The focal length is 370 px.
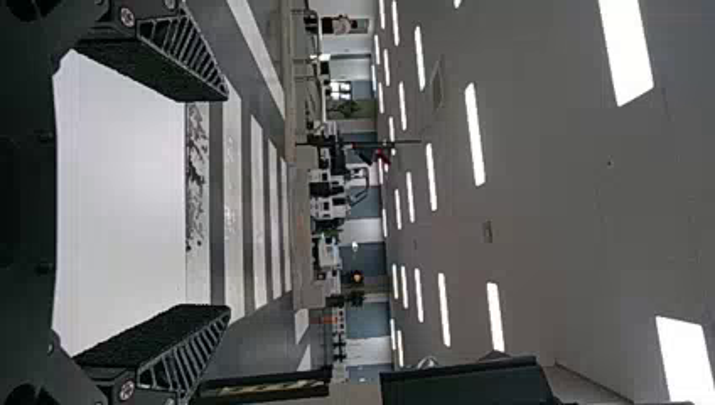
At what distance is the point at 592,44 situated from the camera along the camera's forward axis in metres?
2.335

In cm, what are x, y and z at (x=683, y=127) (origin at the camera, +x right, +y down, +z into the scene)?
(152.4, -35.0, 172.7)

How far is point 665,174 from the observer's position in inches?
72.59

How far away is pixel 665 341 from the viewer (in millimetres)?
1916

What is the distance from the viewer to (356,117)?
12578 mm

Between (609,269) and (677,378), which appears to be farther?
(609,269)

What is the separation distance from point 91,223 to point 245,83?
4031 mm

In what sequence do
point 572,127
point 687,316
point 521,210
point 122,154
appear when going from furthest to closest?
point 521,210 > point 572,127 > point 687,316 > point 122,154

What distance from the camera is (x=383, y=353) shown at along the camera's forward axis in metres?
13.370

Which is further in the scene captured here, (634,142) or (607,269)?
(607,269)

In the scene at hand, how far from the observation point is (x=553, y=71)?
2.790m

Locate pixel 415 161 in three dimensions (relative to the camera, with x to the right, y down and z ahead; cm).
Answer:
(116.4, -88.3, 815.6)

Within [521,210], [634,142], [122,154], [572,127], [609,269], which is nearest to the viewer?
[122,154]

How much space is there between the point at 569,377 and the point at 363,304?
37.300 feet

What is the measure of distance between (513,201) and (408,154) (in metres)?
5.447

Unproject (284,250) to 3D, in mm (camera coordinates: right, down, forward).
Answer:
(-1281, 805, 5939)

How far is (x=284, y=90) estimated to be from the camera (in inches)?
270.54

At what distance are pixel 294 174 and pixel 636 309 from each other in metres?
6.019

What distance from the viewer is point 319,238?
931.8cm

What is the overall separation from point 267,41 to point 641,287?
17.862 ft

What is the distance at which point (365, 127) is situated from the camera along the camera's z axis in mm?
12509

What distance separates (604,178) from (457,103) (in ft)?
10.345
